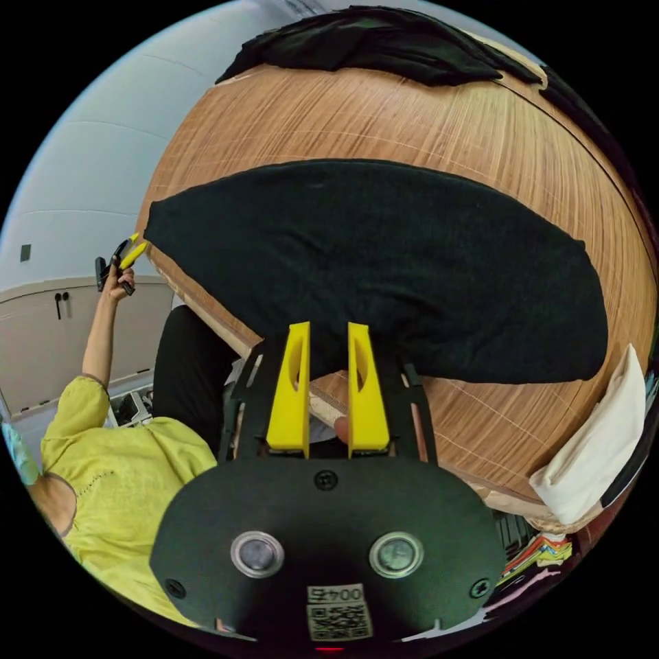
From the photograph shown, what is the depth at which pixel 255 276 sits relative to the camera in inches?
9.98

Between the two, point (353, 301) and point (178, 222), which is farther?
point (178, 222)

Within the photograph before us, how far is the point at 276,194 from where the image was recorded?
0.230 meters

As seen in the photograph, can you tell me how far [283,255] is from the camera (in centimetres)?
23.9

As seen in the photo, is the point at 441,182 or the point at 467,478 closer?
the point at 441,182

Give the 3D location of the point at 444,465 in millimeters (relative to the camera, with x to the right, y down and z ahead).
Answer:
(178, 206, 229)

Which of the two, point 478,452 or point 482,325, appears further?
point 478,452

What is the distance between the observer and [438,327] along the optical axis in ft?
0.603

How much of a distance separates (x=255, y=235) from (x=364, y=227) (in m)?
0.161

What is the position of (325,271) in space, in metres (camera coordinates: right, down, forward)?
(-0.008, -0.076, 0.225)

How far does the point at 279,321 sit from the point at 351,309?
97 millimetres

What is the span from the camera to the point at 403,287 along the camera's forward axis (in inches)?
7.69

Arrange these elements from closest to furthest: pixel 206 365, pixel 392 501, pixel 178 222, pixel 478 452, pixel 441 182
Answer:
pixel 392 501, pixel 441 182, pixel 478 452, pixel 178 222, pixel 206 365

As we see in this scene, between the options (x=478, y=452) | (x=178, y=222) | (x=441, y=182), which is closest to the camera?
(x=441, y=182)

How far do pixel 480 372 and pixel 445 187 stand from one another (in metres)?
0.208

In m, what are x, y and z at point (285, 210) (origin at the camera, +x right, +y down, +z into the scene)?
(-0.064, -0.171, 0.231)

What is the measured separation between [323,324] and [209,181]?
48.8 centimetres

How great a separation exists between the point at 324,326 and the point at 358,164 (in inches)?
8.41

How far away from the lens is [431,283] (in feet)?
0.604

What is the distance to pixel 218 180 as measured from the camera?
0.898 feet

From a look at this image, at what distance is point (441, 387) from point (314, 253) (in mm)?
242

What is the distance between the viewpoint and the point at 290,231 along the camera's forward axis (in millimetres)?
233

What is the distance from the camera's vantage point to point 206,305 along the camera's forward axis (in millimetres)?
356
